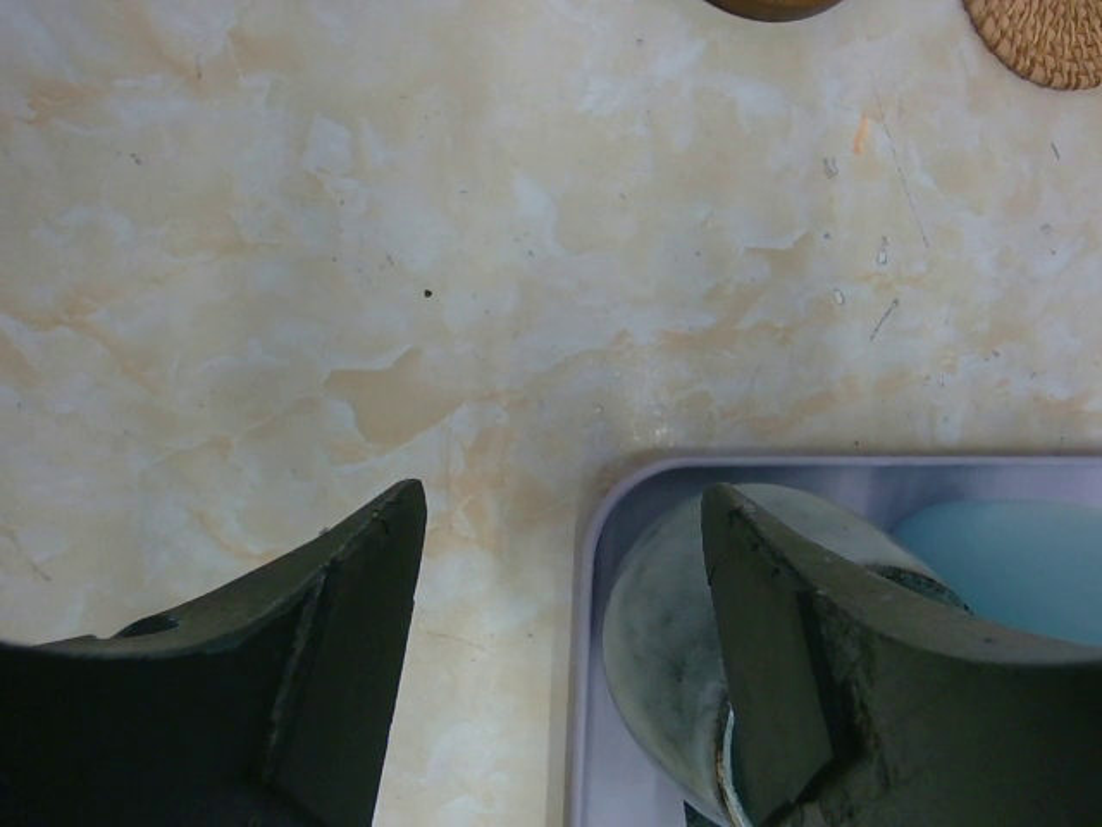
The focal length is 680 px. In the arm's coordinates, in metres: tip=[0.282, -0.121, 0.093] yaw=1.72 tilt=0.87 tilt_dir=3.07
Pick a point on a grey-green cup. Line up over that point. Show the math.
Grey-green cup: pixel (663, 640)
Spot straight below the gripper: (509, 465)
Offset right in the picture ≈ 0.028 m
Offset up in the picture ≈ -0.040 m
Picture right, in the arm's axes = (cos(yaw), sin(yaw)) = (cos(1.72), sin(1.72)) = (-0.149, 0.989)
Picture up, in the arm's axes = (-sin(yaw), cos(yaw)) = (-0.989, -0.149)
Move = offset right × picture right + offset up × picture up = 0.028 × (-0.149, 0.989) + (-0.040) × (-0.989, -0.149) = (0.035, 0.034) m
Goal = tip + move = (0.282, -0.121) + (0.035, 0.034) = (0.317, -0.087) m
Length of the move = √(0.035² + 0.034²) = 0.049 m
Lined up to begin with (within 0.02 m)? 0.049 ≥ 0.02, so no
